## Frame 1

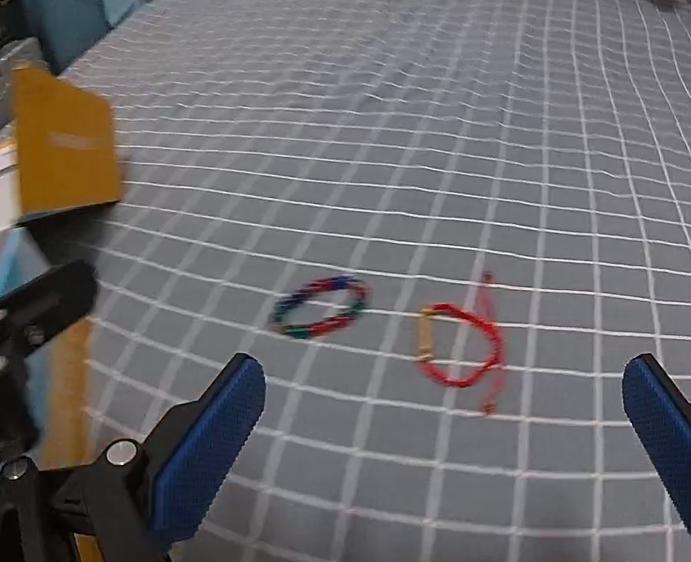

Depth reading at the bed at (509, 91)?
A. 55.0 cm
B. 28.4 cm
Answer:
A.
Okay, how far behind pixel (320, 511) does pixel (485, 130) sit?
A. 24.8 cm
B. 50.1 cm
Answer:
A.
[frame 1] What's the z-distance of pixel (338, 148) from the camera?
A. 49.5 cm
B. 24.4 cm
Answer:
A.
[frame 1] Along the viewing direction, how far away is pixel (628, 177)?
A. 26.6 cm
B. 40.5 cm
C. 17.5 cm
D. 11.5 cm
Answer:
B.
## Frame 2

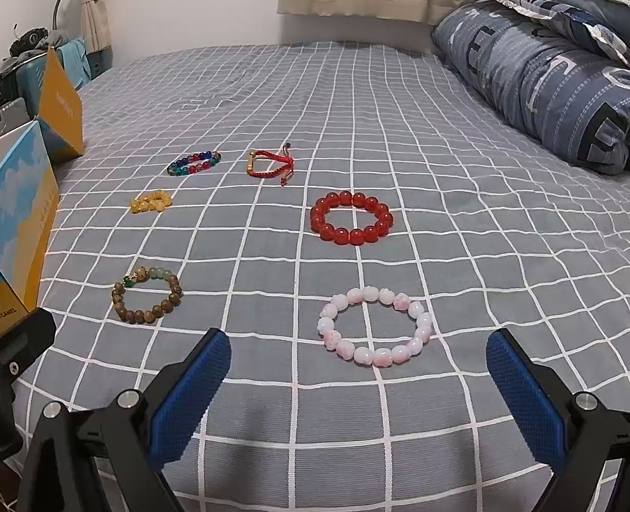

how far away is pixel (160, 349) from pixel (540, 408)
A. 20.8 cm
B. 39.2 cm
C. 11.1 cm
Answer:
A.
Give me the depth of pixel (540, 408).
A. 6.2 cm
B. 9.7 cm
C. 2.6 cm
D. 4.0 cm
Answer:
A.
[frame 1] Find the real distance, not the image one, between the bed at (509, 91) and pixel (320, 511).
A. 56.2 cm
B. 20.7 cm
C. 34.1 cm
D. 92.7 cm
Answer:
A.
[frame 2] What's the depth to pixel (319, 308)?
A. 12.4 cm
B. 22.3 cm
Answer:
B.
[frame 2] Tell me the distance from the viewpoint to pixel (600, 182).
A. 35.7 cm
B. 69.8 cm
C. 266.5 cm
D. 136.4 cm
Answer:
A.
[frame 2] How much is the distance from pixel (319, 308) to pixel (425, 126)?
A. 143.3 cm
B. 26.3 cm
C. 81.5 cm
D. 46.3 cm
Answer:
D.
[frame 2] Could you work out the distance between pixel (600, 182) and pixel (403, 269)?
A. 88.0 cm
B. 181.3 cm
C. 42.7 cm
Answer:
C.
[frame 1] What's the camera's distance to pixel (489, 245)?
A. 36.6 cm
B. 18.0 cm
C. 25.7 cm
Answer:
A.
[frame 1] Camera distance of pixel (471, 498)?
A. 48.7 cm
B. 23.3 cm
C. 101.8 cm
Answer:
B.
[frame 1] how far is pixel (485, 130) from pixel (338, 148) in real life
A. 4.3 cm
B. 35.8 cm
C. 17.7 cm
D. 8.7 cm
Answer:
C.
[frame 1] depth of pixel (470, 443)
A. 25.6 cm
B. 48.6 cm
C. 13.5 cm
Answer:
A.
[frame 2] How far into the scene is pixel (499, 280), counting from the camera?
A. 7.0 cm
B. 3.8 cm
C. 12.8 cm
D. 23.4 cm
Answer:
D.
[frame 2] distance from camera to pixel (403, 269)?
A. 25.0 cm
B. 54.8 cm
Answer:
A.
